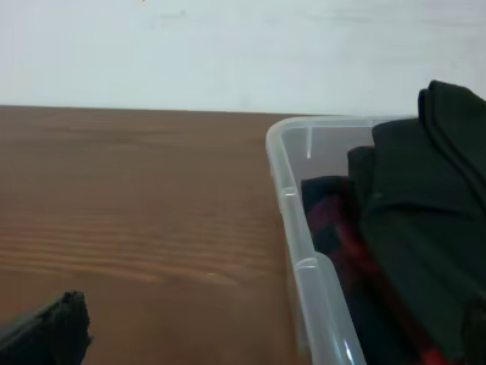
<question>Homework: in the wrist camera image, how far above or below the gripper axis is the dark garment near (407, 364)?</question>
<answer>Down 75 mm</answer>
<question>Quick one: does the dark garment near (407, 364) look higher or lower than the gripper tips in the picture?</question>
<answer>Lower</answer>
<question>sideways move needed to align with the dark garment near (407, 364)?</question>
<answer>Right 60 mm</answer>
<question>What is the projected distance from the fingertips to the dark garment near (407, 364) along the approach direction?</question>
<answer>Approximately 44 mm</answer>
